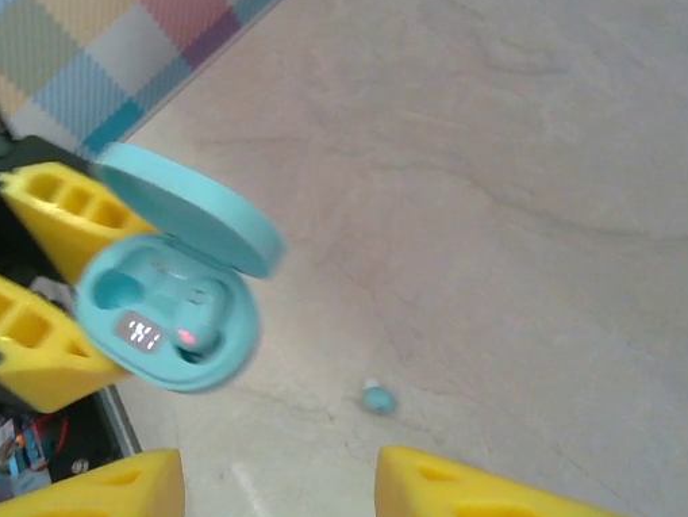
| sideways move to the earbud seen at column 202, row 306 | left by 0.020m |
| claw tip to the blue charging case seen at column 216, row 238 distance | 0.066m |
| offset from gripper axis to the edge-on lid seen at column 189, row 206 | left by 0.021m, up by 0.031m |
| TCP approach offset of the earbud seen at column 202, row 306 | 0.061m |
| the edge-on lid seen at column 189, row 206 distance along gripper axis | 0.053m |
